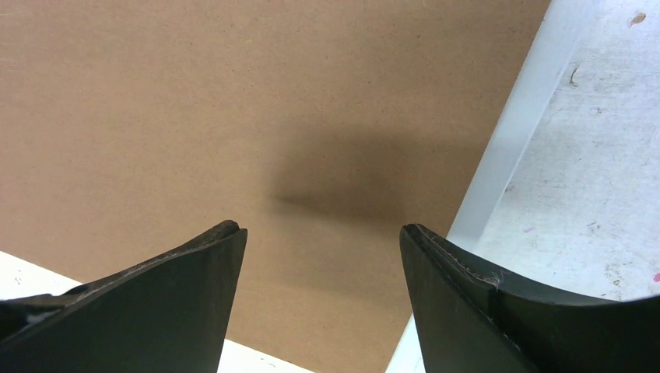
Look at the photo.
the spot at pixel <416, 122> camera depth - 143 millimetres
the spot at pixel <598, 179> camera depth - 163 millimetres
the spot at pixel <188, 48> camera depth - 152 millimetres
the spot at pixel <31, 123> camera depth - 191 millimetres
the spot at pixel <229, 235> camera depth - 128 millimetres
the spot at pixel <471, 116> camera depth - 137 millimetres
